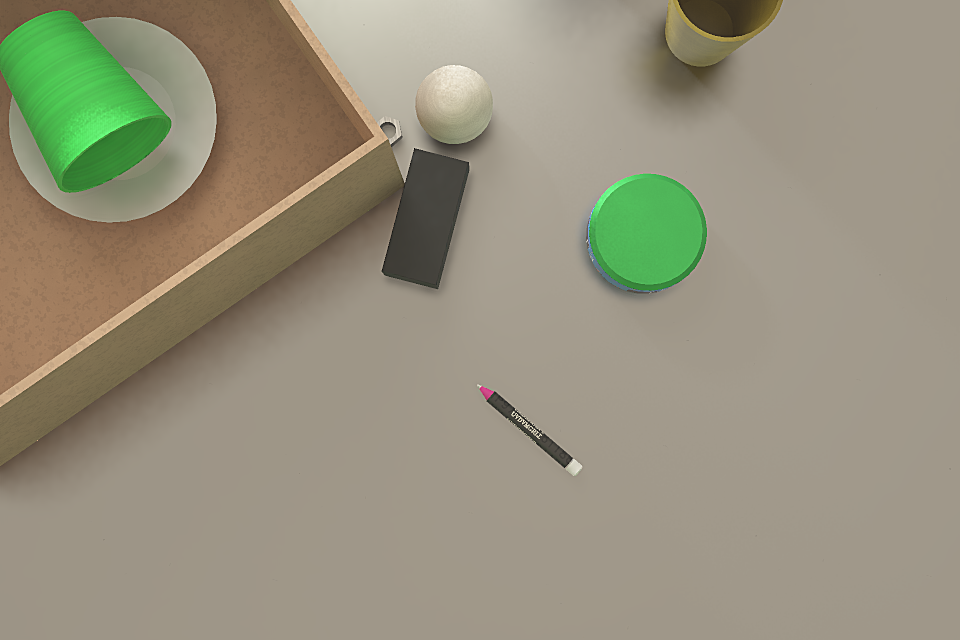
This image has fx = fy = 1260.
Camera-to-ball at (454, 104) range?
approximately 88.8 centimeters
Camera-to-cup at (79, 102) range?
approximately 85.1 centimeters
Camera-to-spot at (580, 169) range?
approximately 94.2 centimeters
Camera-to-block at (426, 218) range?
approximately 90.8 centimeters
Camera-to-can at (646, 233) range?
approximately 90.4 centimeters
